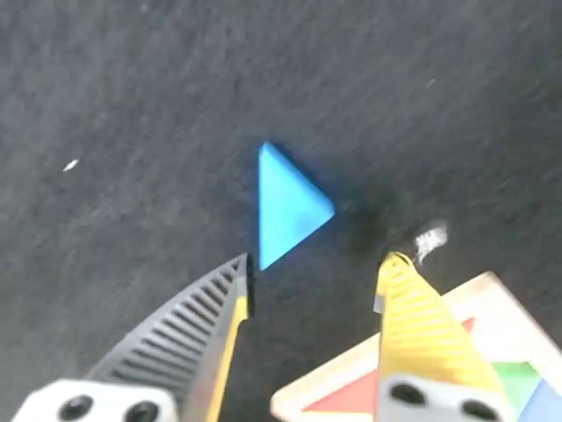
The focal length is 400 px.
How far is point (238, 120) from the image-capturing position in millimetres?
132

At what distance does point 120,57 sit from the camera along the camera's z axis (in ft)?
0.402

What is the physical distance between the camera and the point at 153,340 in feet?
0.293

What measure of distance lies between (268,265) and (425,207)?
2.46 inches

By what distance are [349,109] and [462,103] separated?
1.36 inches

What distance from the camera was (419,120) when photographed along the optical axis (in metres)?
0.129

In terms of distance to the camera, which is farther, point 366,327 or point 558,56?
point 366,327

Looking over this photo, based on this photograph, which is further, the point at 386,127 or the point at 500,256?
the point at 500,256

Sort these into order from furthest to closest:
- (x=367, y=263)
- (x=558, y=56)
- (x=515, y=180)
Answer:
(x=367, y=263)
(x=515, y=180)
(x=558, y=56)

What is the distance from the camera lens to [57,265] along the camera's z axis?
0.170m

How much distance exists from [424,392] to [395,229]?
0.086m

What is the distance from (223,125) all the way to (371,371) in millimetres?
131

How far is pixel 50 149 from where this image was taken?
141mm

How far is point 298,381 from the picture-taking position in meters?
0.204

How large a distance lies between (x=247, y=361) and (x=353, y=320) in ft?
0.193

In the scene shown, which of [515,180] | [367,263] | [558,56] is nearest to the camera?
[558,56]

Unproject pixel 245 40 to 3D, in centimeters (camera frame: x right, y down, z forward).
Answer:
(-0.8, -4.9, 11.8)

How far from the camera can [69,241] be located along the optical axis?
6.41 inches

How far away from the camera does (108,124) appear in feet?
0.442

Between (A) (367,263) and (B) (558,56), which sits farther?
(A) (367,263)

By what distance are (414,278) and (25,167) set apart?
13.7cm

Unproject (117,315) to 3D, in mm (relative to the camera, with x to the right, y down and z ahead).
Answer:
(-71, 51, 186)

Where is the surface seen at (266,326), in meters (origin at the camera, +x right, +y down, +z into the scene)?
(-0.002, 0.056, 0.186)
